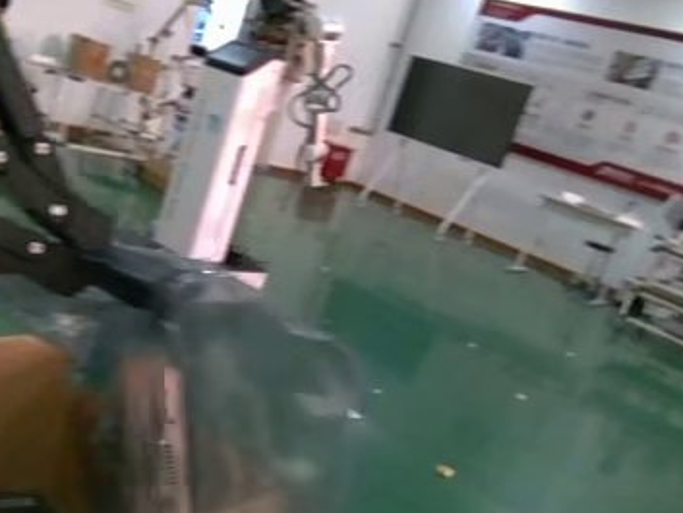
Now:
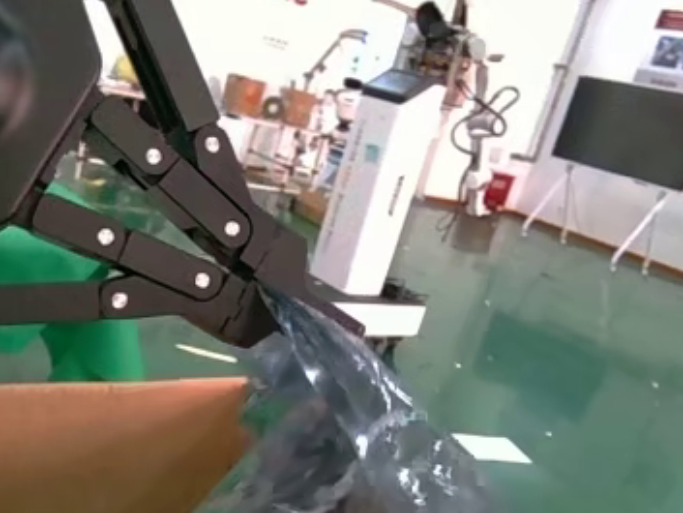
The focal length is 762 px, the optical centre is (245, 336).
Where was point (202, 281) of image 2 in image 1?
[36, 249]
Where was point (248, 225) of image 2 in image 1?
[69, 208]
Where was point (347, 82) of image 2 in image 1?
[192, 49]
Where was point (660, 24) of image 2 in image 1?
[483, 11]
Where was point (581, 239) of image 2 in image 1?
[412, 210]
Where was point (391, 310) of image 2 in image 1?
[231, 276]
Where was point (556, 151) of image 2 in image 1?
[391, 126]
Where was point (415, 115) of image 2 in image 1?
[254, 88]
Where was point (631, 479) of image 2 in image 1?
[448, 429]
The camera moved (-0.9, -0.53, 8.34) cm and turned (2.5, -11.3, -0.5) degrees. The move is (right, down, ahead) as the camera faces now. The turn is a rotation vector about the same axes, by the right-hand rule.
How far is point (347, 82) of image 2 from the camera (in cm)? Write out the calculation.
In image 1: (192, 49)
Lens distortion: small
Without the rotation = (192, 49) rotated by (-2.5, 11.3, 0.5) degrees = (345, 85)
Parallax in y = 85 - 82 = 3 px, too small to triangulate
Estimated depth ≈ 609.2 cm
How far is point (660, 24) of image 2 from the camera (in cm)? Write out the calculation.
In image 1: (483, 11)
Lens distortion: small
Without the rotation = (483, 11) rotated by (-2.5, 11.3, 0.5) degrees = (658, 26)
Parallax in x = 658 - 660 = -2 px, too small to triangulate
Estimated depth ≈ 673.0 cm
